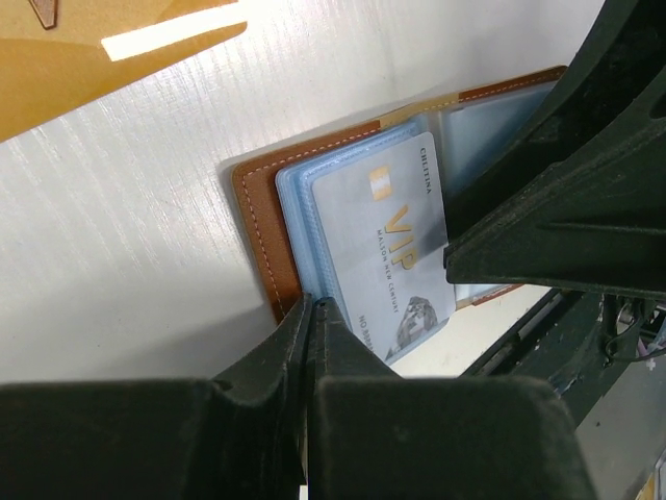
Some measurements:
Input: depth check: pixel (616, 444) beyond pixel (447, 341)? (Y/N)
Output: Y
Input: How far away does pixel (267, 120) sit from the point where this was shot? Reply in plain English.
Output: From the lens, pixel (267, 120) is about 13 centimetres away.
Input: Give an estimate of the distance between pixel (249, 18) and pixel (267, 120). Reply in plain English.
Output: A string stretched from pixel (249, 18) to pixel (267, 120) would measure 3 centimetres.
